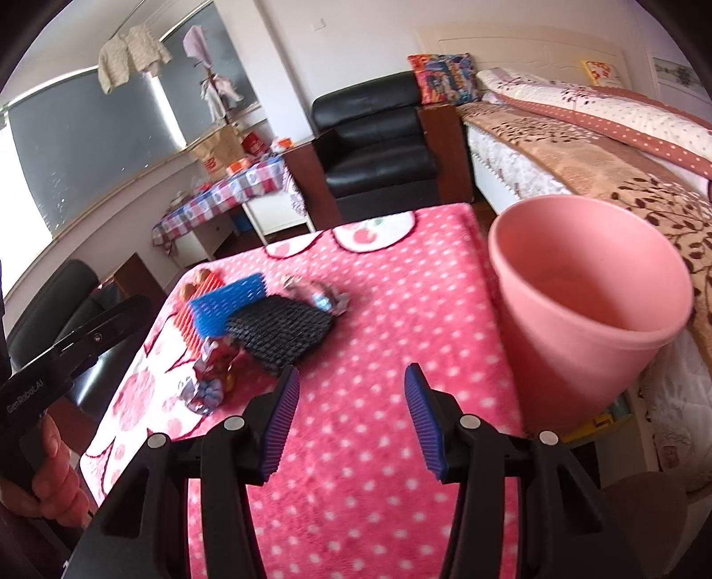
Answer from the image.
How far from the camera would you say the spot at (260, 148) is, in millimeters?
1835 millimeters
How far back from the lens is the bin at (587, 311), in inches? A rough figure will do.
11 inches
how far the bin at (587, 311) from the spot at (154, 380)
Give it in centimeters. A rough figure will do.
61 centimeters
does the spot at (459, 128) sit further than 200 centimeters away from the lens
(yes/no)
No
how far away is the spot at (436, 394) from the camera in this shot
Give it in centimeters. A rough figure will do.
9 centimeters
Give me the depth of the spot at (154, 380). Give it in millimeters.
293 millimeters
